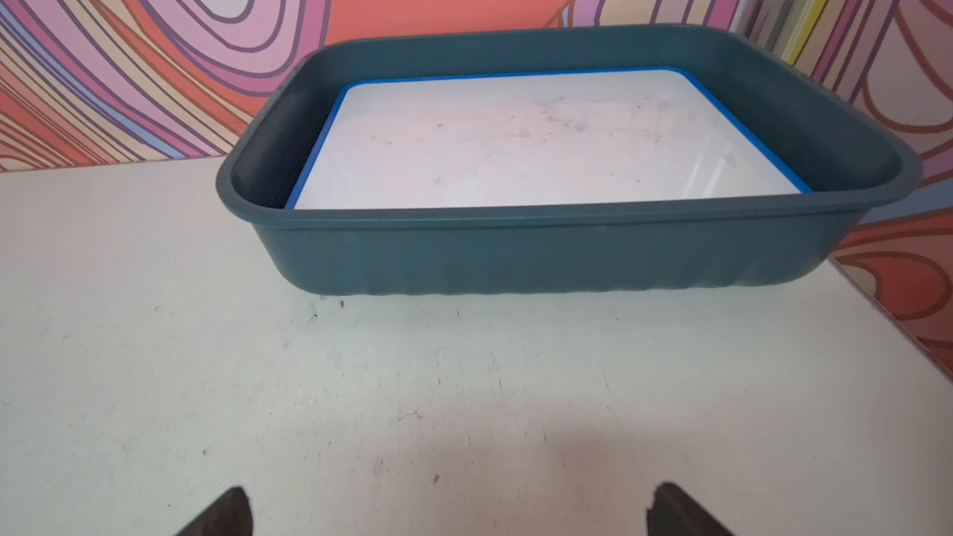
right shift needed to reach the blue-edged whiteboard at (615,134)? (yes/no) yes
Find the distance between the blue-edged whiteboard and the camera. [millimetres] approx. 297 millimeters
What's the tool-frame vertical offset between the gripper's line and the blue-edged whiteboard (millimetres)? up by 39 millimeters
